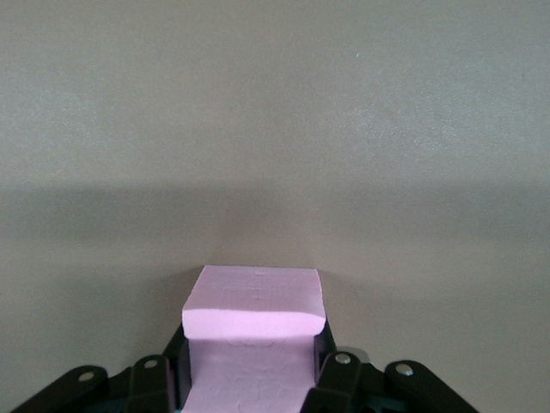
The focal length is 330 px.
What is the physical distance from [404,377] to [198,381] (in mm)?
79

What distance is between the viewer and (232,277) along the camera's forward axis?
167 mm

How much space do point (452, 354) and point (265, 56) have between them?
200 mm

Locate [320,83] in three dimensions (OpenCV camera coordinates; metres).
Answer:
(0.023, -0.066, 0.174)

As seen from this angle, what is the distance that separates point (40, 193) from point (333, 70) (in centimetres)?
17.2

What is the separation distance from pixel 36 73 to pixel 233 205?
123 millimetres

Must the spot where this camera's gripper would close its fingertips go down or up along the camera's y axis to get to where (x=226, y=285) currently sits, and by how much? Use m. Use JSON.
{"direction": "up", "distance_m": 0.024}

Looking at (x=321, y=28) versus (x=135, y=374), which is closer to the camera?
(x=135, y=374)

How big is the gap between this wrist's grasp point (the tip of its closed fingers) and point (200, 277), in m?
0.04

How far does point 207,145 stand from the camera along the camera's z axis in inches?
7.00

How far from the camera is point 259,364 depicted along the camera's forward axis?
0.13 meters

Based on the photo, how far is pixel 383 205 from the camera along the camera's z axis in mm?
183

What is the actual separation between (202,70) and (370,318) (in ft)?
0.54

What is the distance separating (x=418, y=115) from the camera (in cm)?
17.7

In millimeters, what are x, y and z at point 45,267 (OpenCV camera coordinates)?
(-130, 33, 186)

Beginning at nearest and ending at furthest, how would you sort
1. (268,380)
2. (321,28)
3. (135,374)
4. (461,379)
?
(135,374), (268,380), (321,28), (461,379)

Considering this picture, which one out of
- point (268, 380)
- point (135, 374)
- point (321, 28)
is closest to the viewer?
point (135, 374)

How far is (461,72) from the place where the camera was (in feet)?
0.57

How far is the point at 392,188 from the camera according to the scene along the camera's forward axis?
18.1 cm

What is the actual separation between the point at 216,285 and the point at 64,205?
0.10 meters

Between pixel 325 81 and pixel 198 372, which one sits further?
pixel 325 81

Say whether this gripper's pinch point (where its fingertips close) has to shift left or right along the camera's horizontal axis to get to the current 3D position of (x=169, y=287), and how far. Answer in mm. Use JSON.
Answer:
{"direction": "left", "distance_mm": 50}

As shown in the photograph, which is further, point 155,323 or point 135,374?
point 155,323

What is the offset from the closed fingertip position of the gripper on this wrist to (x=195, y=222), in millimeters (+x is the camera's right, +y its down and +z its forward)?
(-34, -52, 19)

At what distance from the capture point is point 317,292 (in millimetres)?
152

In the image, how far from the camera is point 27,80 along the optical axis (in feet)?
0.57

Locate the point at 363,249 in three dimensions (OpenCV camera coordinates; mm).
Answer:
(49, 23, 186)
